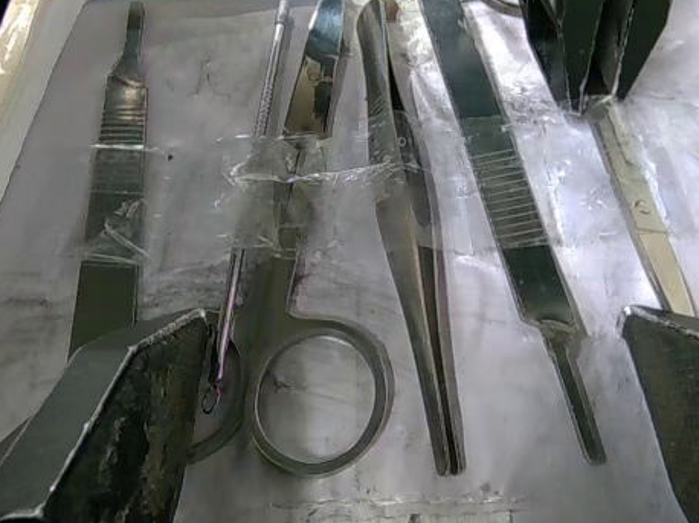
Question: Looking at this photo, what's the depth of the slender metal instruments at (388, 250)?
Answer: 10.9 cm

Question: Estimate depth: point (434, 166).
Answer: 11.9 cm

Question: Determine whether point (576, 87) is positioned at a distance of less than 6 cm from the camera.
Answer: No

Question: What's the range from the camera to point (508, 424)?
Answer: 8.7 cm

Question: please estimate depth for point (84, 189)
Answer: 12.2 cm

